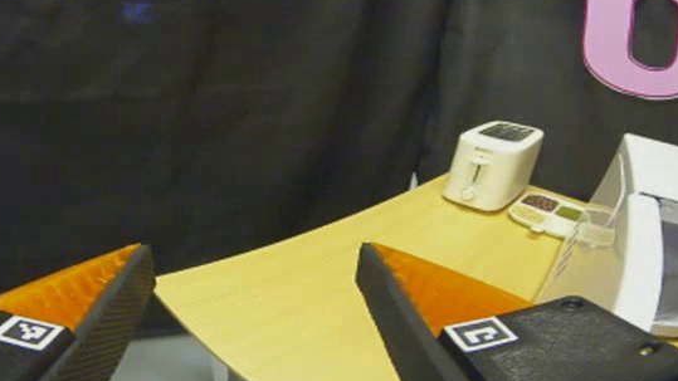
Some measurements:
Input: What is the depth value of pixel <427, 175>? Roughly is fine. Reply in plain English.
Output: It's about 1006 millimeters away.
Input: In this picture, how far from the camera is the toaster at <492, 164>? Roughly is fine. Reply in plain English.
Output: Its depth is about 650 millimeters.
Input: The small tray at <549, 214> is further than pixel <105, 355> by how much? Roughly is fine. Reply in plain English.
Output: by 602 millimeters
Input: distance from the toaster at <492, 164> to the small tray at <549, 214>? Roughly is fine. Reply in plain English.
Output: About 179 millimeters apart.
